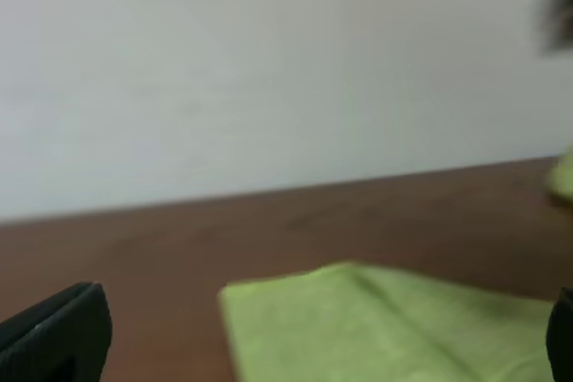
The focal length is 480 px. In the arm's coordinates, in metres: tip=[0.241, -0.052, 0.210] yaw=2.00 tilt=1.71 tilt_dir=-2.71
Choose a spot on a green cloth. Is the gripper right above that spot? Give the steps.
Green cloth: at (356, 333)
Going straight down, the gripper lands: below the image
Gap right in the image ≈ 0.033 m
Gap up in the image ≈ 0.257 m
Image right, in the arm's axes = (cos(yaw), sin(yaw)) = (cos(2.00), sin(2.00)) = (-0.416, 0.909)
Image up, in the arm's axes = (-sin(yaw), cos(yaw)) = (-0.909, -0.416)
Move = gap right * image right + gap up * image up = 0.033 * (-0.416, 0.909) + 0.257 * (-0.909, -0.416) = (-0.247, -0.077) m
Goal = tip + move = (0.241, -0.052) + (-0.247, -0.077) = (-0.006, -0.129) m
Distance to move = sqrt((-0.247)^2 + (-0.077)^2) = 0.259 m
Lined up (within 0.02 m)? 0.259 >= 0.02, so no
